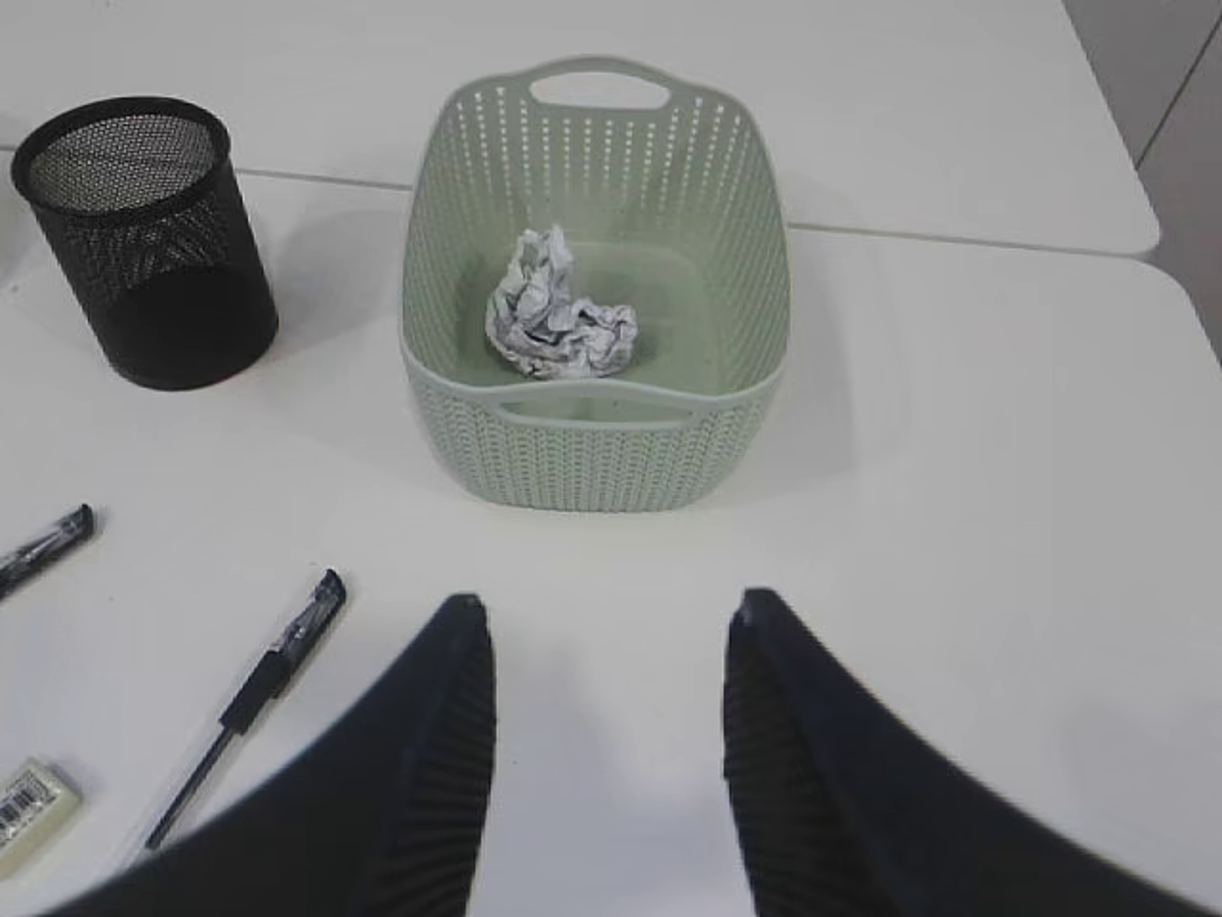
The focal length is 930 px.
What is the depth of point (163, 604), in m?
0.372
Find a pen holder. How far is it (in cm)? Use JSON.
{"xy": [128, 186], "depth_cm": 43.8}
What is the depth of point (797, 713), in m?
0.087
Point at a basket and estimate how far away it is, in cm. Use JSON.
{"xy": [663, 201], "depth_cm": 50.0}
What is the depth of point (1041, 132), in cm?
61.1
